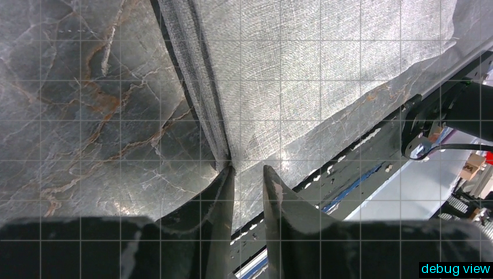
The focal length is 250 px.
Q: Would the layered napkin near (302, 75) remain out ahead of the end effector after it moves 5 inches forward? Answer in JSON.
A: {"result": false}
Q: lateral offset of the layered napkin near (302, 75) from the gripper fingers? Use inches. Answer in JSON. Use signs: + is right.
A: {"right_in": 1.4}
